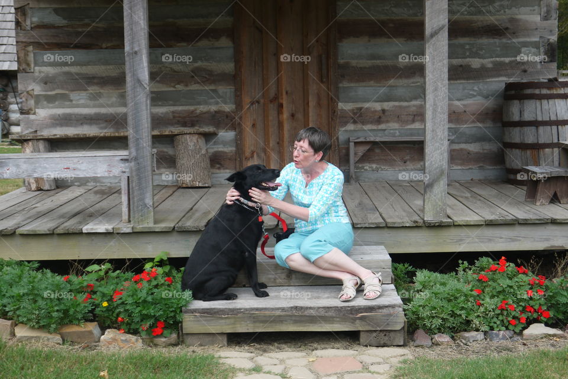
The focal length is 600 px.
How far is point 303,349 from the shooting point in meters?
4.54

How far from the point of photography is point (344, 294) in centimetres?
459

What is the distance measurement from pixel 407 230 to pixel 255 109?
292 centimetres

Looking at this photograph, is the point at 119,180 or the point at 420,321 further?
the point at 119,180

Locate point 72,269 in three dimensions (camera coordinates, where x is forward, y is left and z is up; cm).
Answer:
(595, 209, -79)

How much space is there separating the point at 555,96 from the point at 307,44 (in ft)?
9.78

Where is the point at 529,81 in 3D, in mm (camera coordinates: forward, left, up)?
(7449, -3031, 1338)

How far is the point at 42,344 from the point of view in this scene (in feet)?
14.6

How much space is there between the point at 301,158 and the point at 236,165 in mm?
3320

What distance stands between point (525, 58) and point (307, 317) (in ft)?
16.3

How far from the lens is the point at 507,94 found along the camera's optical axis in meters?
7.29

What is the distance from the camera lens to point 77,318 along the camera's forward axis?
4.57 m

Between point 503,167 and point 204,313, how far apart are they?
4.98 m

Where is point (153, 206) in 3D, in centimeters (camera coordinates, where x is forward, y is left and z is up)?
(558, 121, -16)

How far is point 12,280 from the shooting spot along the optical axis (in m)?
4.85

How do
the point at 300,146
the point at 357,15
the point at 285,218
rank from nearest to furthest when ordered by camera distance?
the point at 300,146 → the point at 285,218 → the point at 357,15

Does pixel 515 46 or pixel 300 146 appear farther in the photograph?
pixel 515 46

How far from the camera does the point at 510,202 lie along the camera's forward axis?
6.32m

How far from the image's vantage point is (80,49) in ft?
25.0

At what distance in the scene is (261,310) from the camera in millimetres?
4523

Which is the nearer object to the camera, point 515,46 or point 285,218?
point 285,218

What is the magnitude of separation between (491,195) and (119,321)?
4301 millimetres

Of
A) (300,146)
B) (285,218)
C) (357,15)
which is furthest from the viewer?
(357,15)
